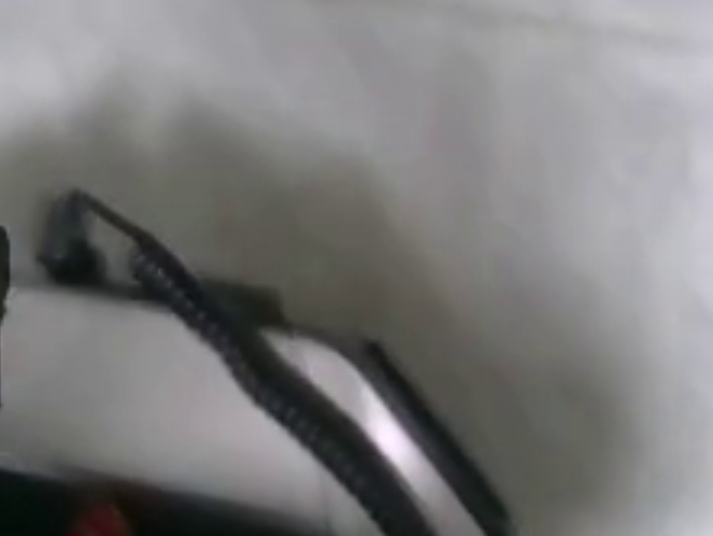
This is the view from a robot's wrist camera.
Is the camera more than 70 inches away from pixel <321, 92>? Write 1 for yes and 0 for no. 0
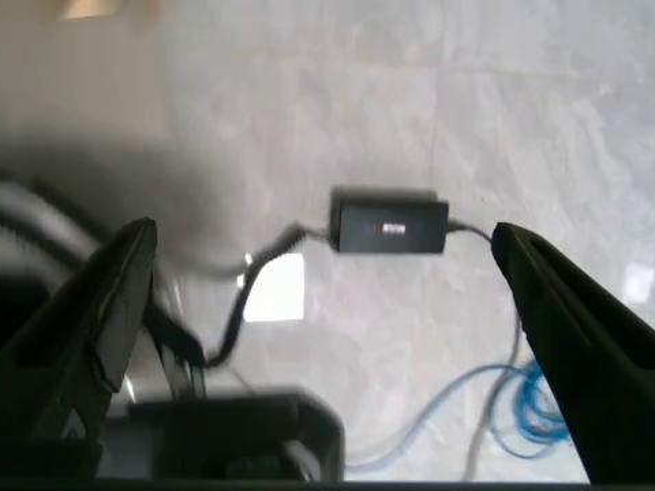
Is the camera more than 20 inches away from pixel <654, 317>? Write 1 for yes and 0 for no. 1
